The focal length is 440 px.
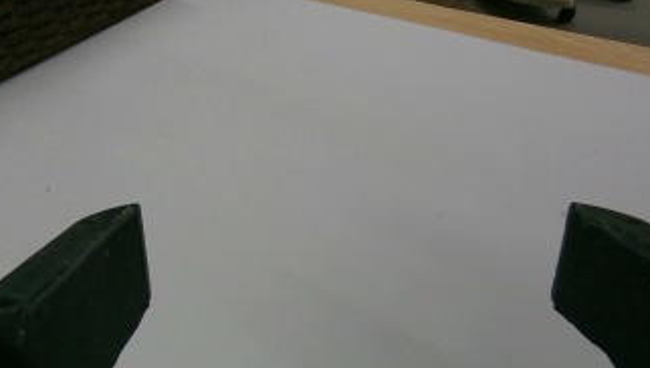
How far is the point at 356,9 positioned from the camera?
505mm

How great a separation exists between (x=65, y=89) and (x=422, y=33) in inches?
13.03

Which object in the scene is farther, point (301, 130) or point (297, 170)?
point (301, 130)

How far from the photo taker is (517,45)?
426 mm

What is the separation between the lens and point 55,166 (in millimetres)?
308

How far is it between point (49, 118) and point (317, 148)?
0.23 metres

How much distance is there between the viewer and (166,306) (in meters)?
0.23

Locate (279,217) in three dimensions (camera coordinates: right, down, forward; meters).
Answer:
(-0.028, 0.020, 0.266)

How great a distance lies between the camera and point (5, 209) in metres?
0.28

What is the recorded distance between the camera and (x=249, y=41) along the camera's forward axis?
427 millimetres

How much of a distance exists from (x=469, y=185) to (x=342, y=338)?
0.427ft

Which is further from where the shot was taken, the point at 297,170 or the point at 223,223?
the point at 297,170

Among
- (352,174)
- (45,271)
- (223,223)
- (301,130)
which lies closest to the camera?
(45,271)

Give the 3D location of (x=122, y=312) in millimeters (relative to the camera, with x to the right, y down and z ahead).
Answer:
(-38, 24, 80)

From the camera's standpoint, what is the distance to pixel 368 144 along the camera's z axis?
31.1 cm

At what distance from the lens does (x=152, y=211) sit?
274 millimetres

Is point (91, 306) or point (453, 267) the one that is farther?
point (453, 267)

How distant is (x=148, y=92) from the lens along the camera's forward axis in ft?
1.22

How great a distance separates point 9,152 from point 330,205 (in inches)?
9.81

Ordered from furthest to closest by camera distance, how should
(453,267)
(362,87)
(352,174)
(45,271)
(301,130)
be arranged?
(362,87), (301,130), (352,174), (453,267), (45,271)

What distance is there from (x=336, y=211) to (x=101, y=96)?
0.24m

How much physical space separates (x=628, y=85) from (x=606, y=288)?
1.105 feet

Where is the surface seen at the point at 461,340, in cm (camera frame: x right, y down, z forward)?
(6.4, 7.3, 20.6)
